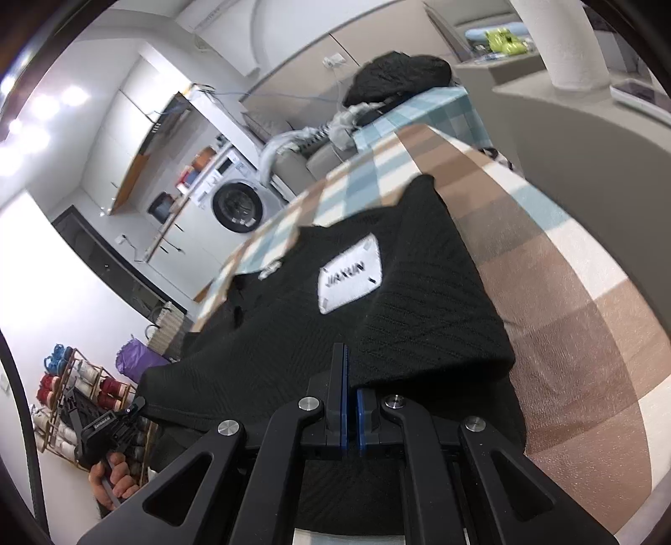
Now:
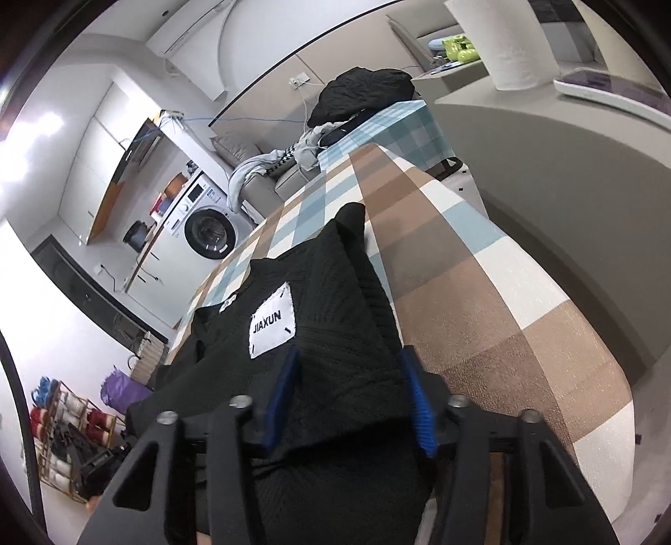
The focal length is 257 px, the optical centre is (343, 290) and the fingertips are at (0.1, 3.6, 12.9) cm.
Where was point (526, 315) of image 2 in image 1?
[596, 287]
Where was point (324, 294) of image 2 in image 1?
[426, 233]
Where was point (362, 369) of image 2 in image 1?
[466, 305]
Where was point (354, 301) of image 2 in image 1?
[457, 244]
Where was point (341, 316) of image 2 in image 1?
[446, 253]
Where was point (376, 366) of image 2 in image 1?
[479, 305]
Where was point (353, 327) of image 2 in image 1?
[458, 266]
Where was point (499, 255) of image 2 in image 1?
[568, 234]
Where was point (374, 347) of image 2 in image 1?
[477, 288]
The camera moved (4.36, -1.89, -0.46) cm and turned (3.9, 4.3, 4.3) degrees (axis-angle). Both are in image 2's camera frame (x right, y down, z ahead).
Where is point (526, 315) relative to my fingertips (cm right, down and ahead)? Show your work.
In image 1: (596, 287)
Lens distortion: too large to triangulate
Depth ≈ 11.3 cm
Right of the camera ≈ 10.0 cm
Down from the camera ≈ 1.3 cm
From the fingertips = (right, down, depth) - fingertips = (10.0, 1.3, 11.3) - (0.1, 3.6, 12.9) = (9.9, -2.3, -1.6) cm
Is that point where the fingertips would close? no
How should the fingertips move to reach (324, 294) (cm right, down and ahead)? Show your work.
In image 1: (426, 233)
Lens distortion: small
Without the rotation = (426, 233) rotated by (-3.9, -4.3, -4.3) degrees = (401, 247)
Parallax in x = 401 - 324 = 77 px
Pixels from centre = 401 - 343 = 58 px
Depth = (focal length · move right - pixels from centre · move ahead) / parallax = (257 · 4.36 - 58 · (-0.46)) / 77 = (1120.52 - (-26.68)) / 77 = 1147.2 / 77 = 14.9 cm
Right of the camera = (x - centre x) · depth / focal length = (324 - 343) · 14.9 / 257 = -1.1 cm
Down from the camera = (y - centre y) · depth / focal length = (294 - 290) · 14.9 / 257 = 0.2 cm
From the fingertips = (right, down, depth) - fingertips = (-1.1, 0.2, 14.9) - (0.1, 3.6, 12.9) = (-1.2, -3.4, 2.0) cm
Is that point where the fingertips would close? no
